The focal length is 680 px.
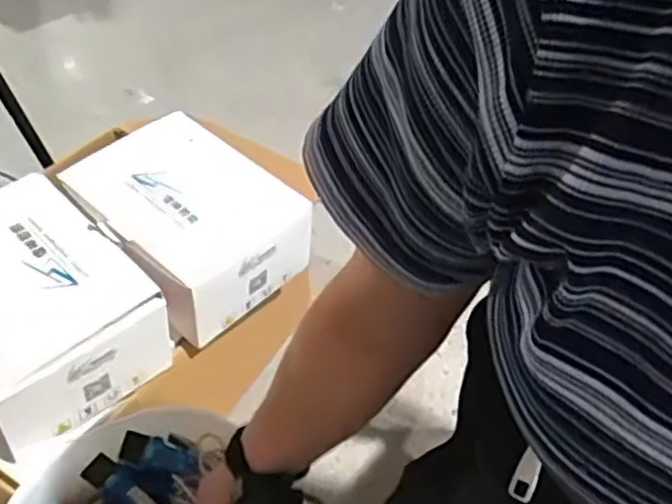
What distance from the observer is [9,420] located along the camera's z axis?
0.690 m

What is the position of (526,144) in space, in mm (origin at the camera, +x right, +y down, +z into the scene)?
(66, -37, 237)

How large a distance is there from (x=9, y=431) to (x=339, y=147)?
53.6 cm

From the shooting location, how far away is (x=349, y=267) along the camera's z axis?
43.6 cm

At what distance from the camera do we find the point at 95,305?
733 mm

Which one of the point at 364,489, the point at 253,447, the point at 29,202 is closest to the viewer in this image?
the point at 253,447

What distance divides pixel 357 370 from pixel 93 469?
40.8 cm

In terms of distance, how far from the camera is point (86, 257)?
782mm

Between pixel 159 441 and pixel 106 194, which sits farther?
pixel 106 194

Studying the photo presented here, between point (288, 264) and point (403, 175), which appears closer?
point (403, 175)

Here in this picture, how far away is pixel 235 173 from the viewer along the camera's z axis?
0.916 meters

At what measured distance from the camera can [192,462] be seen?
0.749 metres

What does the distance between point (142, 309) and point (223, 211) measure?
181 mm

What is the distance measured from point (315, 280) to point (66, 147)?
3.127 ft

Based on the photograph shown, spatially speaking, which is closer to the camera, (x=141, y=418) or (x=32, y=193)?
(x=141, y=418)

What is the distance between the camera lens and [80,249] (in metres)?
0.785

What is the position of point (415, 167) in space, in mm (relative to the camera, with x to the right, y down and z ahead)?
(36, -39, 312)

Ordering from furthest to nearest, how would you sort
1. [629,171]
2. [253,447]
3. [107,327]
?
[107,327] > [253,447] > [629,171]

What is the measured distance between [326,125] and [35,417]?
0.528m

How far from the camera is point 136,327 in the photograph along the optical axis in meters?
0.749

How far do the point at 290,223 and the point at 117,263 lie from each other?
21.5 centimetres

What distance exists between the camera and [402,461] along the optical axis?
1.031 meters

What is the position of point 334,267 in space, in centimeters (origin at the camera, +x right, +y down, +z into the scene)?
(-0.3, 3.1, 133.0)
